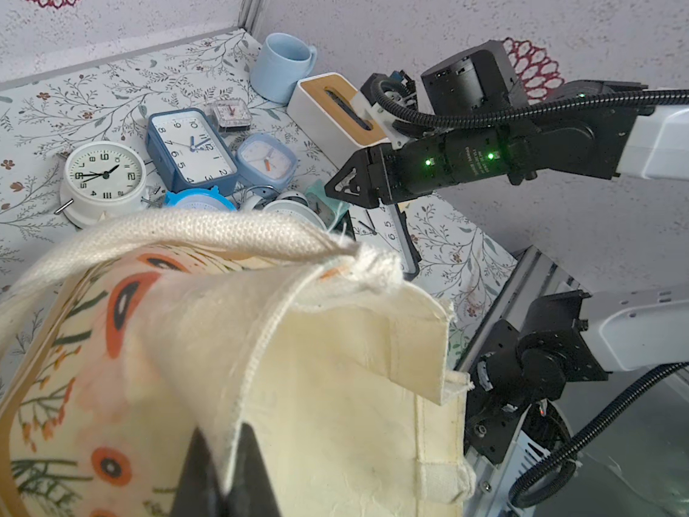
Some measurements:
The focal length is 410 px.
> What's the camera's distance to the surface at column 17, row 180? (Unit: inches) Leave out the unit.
16.6
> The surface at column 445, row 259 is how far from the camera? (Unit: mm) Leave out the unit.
720
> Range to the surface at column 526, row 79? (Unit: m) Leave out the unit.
0.725
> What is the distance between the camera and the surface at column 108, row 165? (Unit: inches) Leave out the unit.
17.6
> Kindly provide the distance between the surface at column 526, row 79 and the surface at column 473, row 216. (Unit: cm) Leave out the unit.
24.8
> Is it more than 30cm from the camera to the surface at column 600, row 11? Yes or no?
Yes.
